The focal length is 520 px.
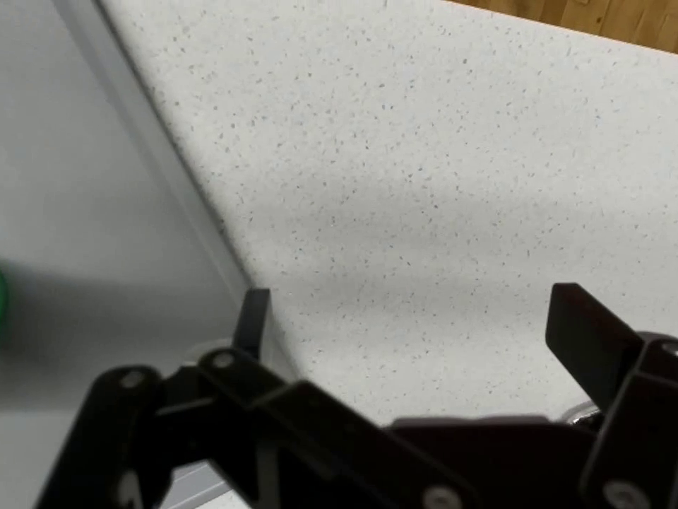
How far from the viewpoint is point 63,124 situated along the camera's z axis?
28.4 cm

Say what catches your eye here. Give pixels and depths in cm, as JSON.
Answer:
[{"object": "grey tray", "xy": [68, 177], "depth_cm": 29.4}]

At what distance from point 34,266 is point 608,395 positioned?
1.004ft

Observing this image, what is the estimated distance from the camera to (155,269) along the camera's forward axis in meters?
0.33

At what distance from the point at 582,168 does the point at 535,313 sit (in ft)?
0.39

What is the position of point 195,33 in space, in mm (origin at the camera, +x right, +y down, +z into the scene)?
(-80, -123, 285)

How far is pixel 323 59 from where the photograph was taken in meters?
0.31

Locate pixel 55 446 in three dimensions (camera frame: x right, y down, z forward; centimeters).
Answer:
(-19.7, 13.4, 35.1)

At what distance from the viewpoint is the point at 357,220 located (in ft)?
1.16

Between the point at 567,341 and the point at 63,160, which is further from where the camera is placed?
the point at 63,160

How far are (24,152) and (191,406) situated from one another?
0.800 feet

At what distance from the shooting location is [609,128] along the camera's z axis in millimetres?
382

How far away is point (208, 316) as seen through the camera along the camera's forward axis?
1.141 ft

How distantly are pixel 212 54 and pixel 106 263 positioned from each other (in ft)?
0.47

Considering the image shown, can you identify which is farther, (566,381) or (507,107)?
(566,381)

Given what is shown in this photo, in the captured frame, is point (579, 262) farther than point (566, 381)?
No

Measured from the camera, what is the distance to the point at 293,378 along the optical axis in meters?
0.39

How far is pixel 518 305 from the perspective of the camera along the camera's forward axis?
420mm
